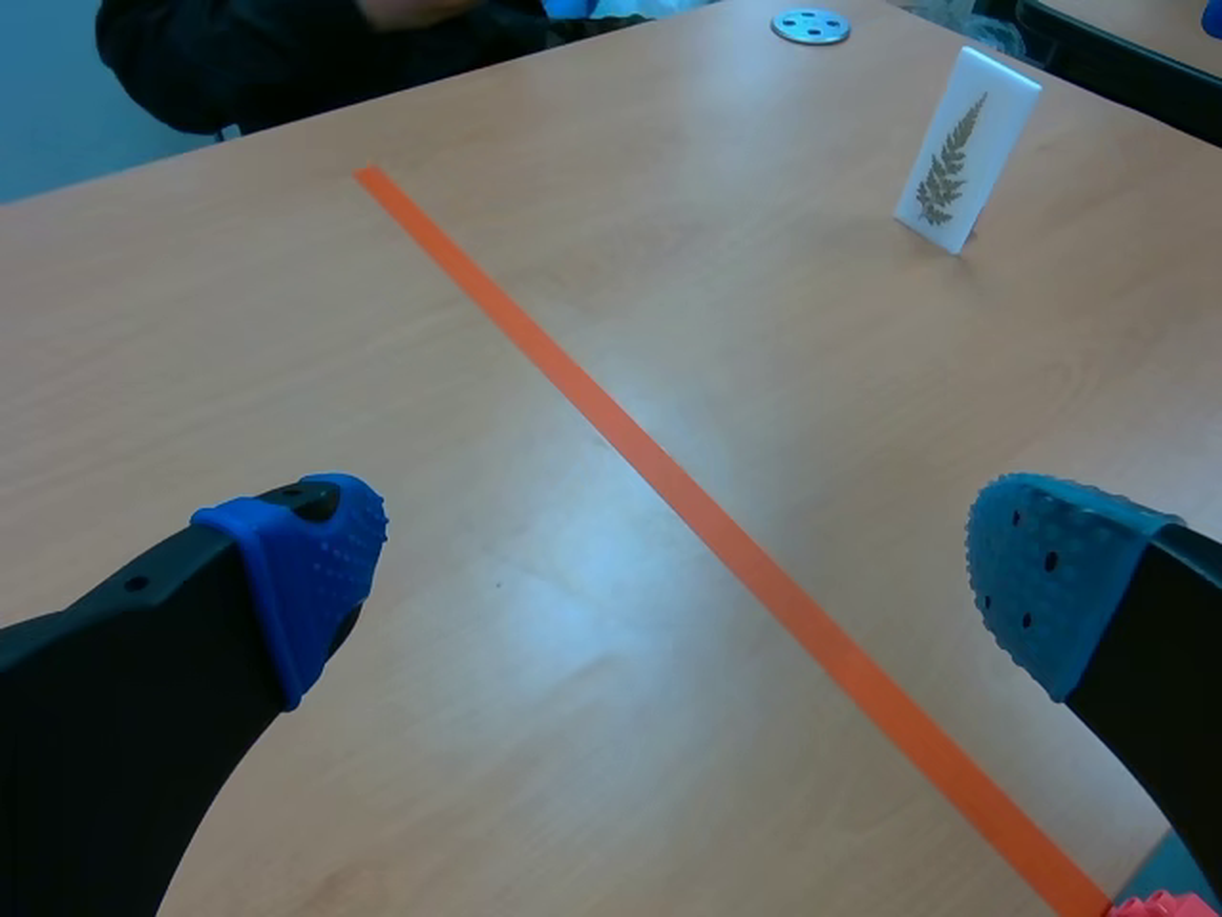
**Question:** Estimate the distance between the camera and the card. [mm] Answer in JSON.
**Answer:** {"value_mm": 468}

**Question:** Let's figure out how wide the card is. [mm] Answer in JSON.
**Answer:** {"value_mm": 53}

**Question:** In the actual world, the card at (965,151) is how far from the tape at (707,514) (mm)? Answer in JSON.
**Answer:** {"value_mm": 301}

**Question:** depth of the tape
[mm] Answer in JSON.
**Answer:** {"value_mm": 368}

